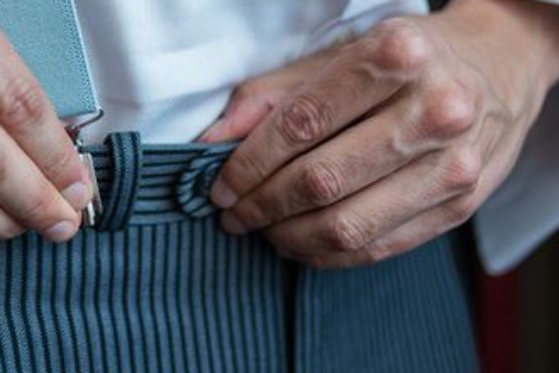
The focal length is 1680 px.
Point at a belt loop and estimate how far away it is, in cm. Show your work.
Location: (121, 180)
Endpoints: (114, 229), (127, 133)
Size in pixels = √((127 − 114)² + (229 − 133)²) = 97 px
Physical size ≈ 3.3 cm
Depth = focal length × physical size ÷ size in pixels = 1680 × 3.3 ÷ 97 = 57.2 cm
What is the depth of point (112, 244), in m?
0.584
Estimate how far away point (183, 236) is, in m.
0.603
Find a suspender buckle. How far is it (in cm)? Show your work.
Location: (90, 170)
Endpoints: (82, 121), (94, 226)
Size in pixels = √((94 − 82)² + (226 − 121)²) = 106 px
Physical size ≈ 3.6 cm
Depth = focal length × physical size ÷ size in pixels = 1680 × 3.6 ÷ 106 = 57.1 cm
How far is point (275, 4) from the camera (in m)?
0.619
